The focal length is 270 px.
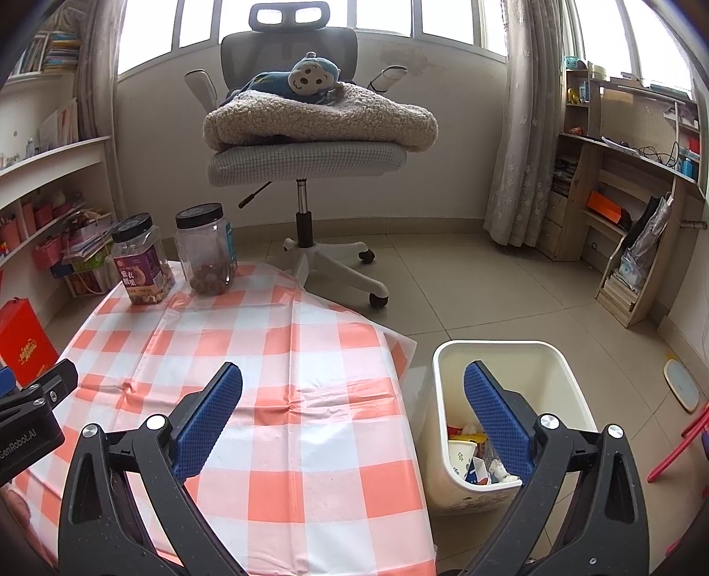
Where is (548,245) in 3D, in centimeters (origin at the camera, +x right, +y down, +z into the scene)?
(108.2, -24.9, 123.1)

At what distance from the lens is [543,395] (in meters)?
0.35

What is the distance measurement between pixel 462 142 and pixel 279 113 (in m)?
1.12

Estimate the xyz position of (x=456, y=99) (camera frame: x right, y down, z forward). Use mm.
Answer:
(519, -972, 1072)

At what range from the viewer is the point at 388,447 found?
0.25 metres

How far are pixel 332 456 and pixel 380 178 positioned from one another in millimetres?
1268

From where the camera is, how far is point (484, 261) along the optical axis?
3.872ft

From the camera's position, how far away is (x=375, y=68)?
963 mm

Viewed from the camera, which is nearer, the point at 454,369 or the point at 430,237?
the point at 454,369

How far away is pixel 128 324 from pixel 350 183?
113.6cm

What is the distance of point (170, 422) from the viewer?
64 millimetres

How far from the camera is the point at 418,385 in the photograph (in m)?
0.63

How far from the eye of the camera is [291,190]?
4.063 feet

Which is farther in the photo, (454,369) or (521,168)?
(521,168)

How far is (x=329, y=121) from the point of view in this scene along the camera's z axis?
1.595 feet

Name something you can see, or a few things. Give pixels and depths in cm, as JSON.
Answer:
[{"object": "white bin", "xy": [571, 390], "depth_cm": 28.1}, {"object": "folded fleece blanket", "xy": [319, 115], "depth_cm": 47.7}, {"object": "office chair", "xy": [306, 157], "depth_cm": 49.3}, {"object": "blue monkey plush", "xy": [306, 79], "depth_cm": 47.3}, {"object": "trash", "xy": [465, 448], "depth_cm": 32.2}]

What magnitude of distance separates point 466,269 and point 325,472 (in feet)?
3.48

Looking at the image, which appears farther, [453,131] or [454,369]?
[453,131]
